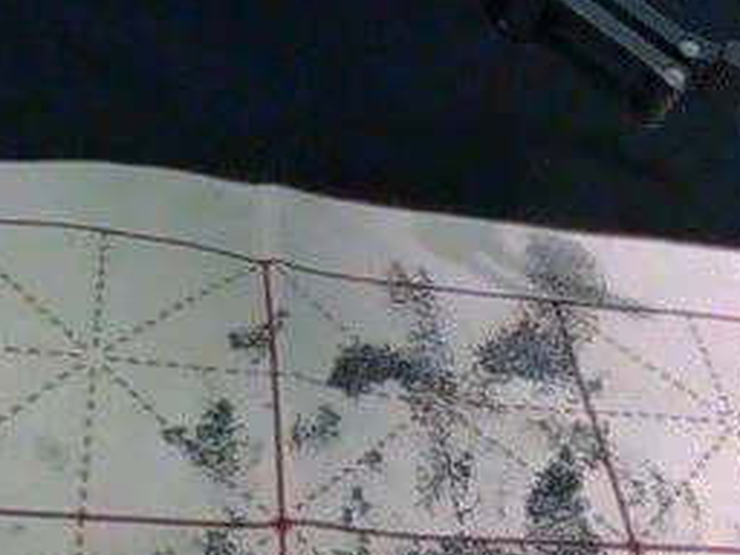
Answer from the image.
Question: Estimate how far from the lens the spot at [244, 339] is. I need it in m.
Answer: 0.330m

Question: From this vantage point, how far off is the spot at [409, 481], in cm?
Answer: 30.5cm

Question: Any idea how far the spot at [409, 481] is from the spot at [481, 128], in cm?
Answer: 18.4cm

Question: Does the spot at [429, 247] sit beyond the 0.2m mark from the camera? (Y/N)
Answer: Y

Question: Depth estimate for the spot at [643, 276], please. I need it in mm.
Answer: 402mm

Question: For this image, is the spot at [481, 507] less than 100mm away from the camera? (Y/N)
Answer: N

